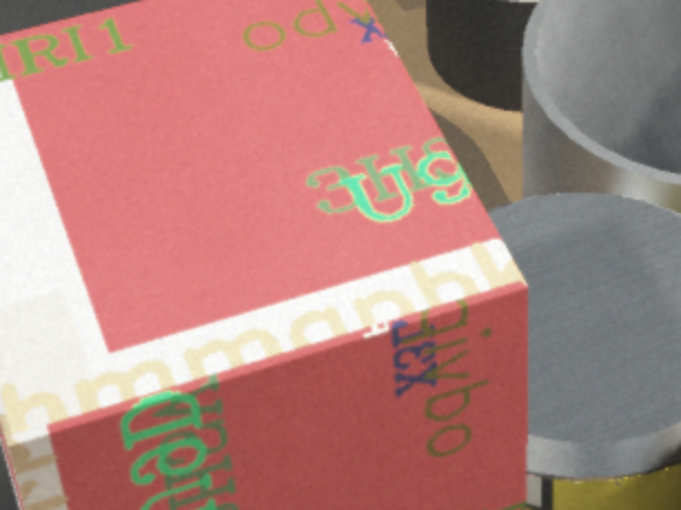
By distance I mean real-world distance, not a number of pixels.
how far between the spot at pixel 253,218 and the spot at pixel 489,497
5.2 cm.
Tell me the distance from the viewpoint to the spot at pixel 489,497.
28.1 cm.
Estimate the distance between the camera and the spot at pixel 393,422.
26.2 cm.
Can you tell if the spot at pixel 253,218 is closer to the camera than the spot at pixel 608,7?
Yep.
